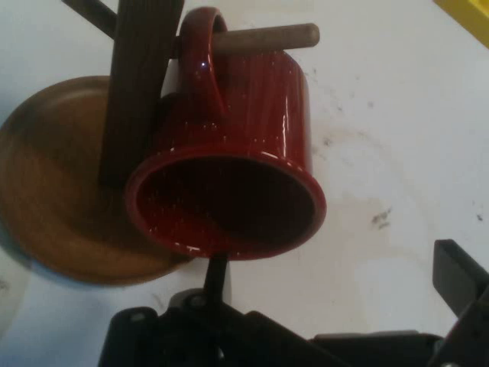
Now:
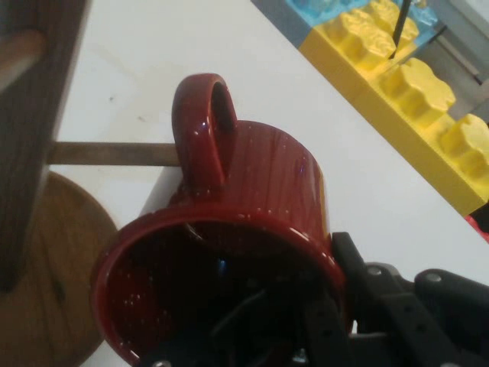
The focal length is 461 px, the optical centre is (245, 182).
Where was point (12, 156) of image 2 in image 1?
[142, 47]
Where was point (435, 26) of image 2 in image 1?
out of view
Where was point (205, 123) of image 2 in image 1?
moved
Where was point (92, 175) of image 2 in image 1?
hidden
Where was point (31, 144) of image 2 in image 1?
[159, 32]
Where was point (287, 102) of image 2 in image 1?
out of view
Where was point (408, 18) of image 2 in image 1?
out of view
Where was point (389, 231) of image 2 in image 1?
[479, 124]
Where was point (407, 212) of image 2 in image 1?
out of view
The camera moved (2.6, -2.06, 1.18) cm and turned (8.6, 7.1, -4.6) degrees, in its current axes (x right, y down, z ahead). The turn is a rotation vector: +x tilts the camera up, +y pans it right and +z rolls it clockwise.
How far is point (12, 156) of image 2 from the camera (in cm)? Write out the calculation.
In image 1: (142, 47)
Lens distortion: small
Without the rotation = (142, 47) rotated by (-8.6, -7.1, 4.6) degrees = (93, 106)
Parallax in x = 93 - 12 = 81 px
Pixels from centre = 93 - 245 = -152 px
Depth = (focal length · move right - pixels from centre · move ahead) / parallax = (461 · 2.6 - (-152) · 1.18) / 81 = (1198.6 - (-179.36)) / 81 = 1377.96 / 81 = 17.0 cm
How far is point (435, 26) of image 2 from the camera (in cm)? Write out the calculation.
In image 1: out of view, so can't triangulate
Depth ≈ 121.7 cm
